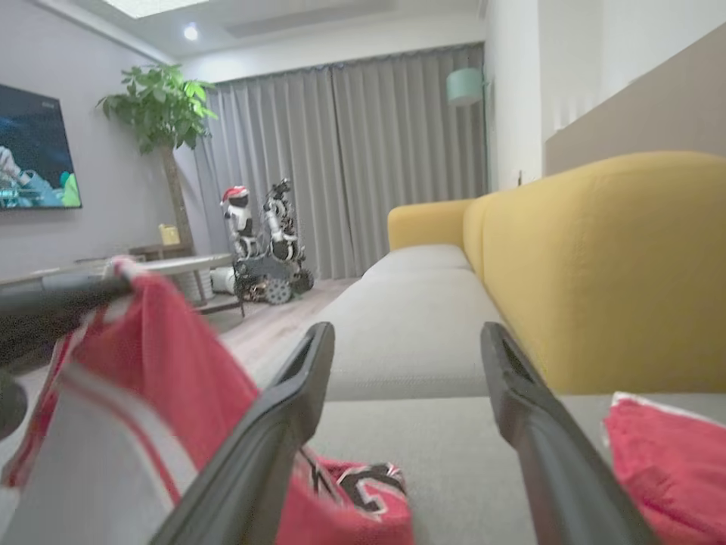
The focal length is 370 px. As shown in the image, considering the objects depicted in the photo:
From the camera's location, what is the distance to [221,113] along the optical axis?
13.022ft

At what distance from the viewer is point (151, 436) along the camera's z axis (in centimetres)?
16.7

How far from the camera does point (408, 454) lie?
360 mm

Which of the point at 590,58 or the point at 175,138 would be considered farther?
the point at 175,138

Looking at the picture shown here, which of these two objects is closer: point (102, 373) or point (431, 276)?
point (102, 373)

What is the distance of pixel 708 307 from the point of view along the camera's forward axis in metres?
0.480

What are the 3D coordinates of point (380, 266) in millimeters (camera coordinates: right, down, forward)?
(93, -29, 2005)

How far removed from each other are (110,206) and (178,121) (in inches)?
33.76

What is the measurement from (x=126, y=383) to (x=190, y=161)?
422.9 cm

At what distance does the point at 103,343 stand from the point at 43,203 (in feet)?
9.683

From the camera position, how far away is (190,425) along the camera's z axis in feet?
0.540

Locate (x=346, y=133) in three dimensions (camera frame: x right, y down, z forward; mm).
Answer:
(-147, -1337, 3760)

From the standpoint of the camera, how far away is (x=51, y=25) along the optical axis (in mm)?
2673

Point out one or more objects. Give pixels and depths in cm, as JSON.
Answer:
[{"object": "yellow backrest", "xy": [622, 264], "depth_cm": 50.3}, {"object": "potted plant", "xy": [161, 106], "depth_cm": 311.7}]

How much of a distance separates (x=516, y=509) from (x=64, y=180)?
10.511 ft

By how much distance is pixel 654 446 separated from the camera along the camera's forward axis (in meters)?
0.244

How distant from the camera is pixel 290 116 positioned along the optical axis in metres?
3.842
